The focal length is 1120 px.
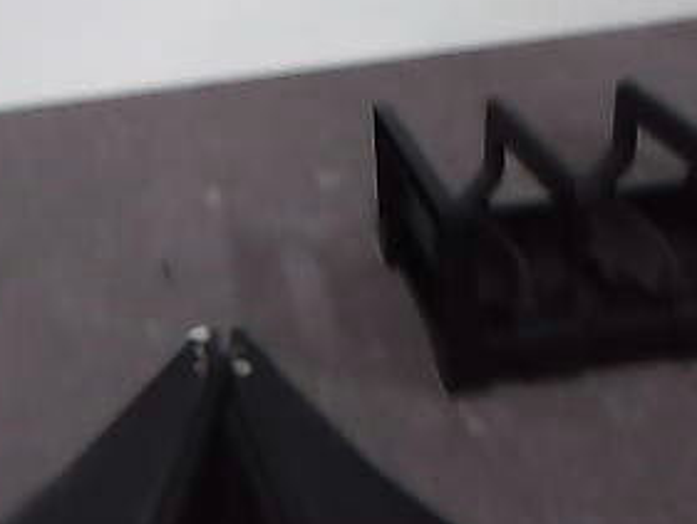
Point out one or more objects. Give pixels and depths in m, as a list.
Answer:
- rack (599, 239): 0.501 m

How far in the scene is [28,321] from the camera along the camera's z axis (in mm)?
521

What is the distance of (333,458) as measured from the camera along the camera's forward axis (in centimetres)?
10.1

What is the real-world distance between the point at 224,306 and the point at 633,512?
20.7cm

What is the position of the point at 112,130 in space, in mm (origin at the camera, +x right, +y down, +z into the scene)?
(-157, -87, 736)

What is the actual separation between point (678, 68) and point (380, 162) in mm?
315

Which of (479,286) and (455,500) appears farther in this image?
(479,286)

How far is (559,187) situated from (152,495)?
1.241 feet

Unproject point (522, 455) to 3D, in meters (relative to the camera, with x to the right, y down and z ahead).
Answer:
(0.060, 0.068, 0.420)

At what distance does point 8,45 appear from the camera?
77.7cm

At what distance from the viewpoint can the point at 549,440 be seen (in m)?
0.426

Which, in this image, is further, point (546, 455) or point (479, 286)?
point (479, 286)

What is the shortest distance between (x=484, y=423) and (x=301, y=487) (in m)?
0.349

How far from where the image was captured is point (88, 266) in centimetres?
56.7

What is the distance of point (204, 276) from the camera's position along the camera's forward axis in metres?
0.549

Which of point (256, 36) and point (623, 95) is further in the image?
point (256, 36)

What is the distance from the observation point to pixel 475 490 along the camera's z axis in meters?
0.405

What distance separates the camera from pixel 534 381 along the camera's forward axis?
1.503 feet
